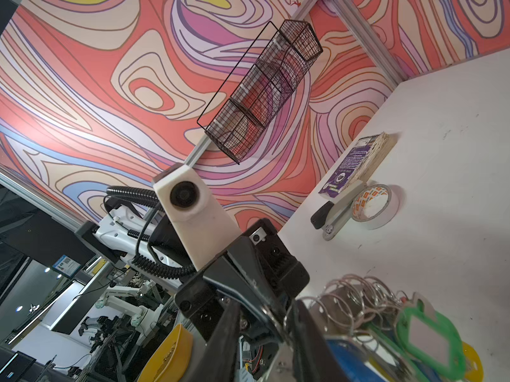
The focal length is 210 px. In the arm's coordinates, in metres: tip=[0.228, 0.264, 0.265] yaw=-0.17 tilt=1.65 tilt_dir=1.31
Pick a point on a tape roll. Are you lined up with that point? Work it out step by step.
Tape roll: pixel (375, 203)
Where the gripper would land if it went straight down: (287, 332)
Gap right in the image ≈ 0.093 m
Gap up in the image ≈ 0.322 m
Image right, in the arm's axes = (cos(yaw), sin(yaw)) = (cos(-0.17), sin(-0.17)) = (0.986, -0.169)
Image up, in the arm's axes = (-sin(yaw), cos(yaw)) = (0.169, 0.986)
Move = gap right × image right + gap up × image up = 0.093 × (0.986, -0.169) + 0.322 × (0.169, 0.986) = (0.146, 0.302) m
New position = tip + move = (0.228, 0.264) + (0.146, 0.302) = (0.374, 0.566) m
Length of the move = √(0.146² + 0.302²) = 0.335 m
Lined up (within 0.02 m)? 0.335 ≥ 0.02, so no
